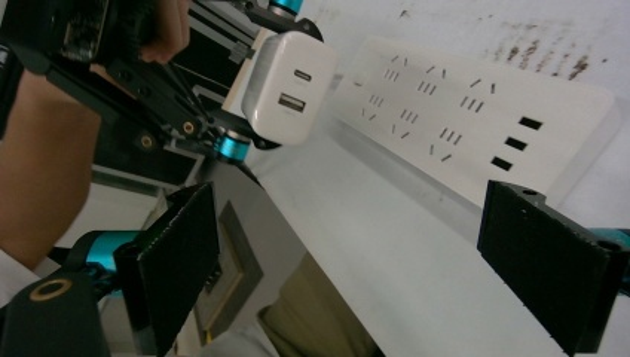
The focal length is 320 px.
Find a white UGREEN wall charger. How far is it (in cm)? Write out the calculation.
Position in the image: (296, 61)
Opposite edges: (265, 138), (307, 36)
Span in the image = sqrt((307 - 265)^2 + (138 - 36)^2) = 110 px
Physical span: about 4.5 cm
Depth = focal length * physical span / span in the image = 320 * 4.5 / 110 = 13.1 cm
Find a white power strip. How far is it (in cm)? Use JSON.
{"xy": [480, 121], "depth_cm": 21.1}
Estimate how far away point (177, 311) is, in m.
0.075
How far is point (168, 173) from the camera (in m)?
2.269
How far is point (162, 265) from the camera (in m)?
0.069
